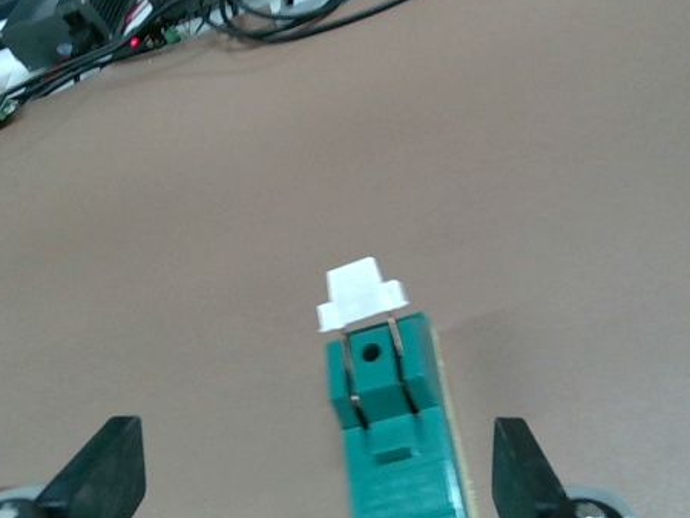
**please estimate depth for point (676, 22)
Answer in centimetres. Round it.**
36

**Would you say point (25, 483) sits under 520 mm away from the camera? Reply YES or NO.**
YES.

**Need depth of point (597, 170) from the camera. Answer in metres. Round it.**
0.32

